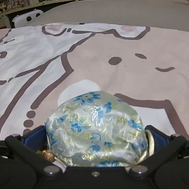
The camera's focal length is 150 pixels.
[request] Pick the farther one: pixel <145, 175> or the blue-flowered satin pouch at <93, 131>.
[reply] blue-flowered satin pouch at <93, 131>
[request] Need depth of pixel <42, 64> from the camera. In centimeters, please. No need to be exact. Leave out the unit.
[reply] 26
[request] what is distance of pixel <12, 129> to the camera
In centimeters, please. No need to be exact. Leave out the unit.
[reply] 16
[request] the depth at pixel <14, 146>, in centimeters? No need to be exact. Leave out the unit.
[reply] 7
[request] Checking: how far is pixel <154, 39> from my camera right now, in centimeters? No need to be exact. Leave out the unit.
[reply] 29
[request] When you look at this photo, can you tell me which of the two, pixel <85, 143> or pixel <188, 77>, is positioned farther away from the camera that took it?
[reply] pixel <188, 77>
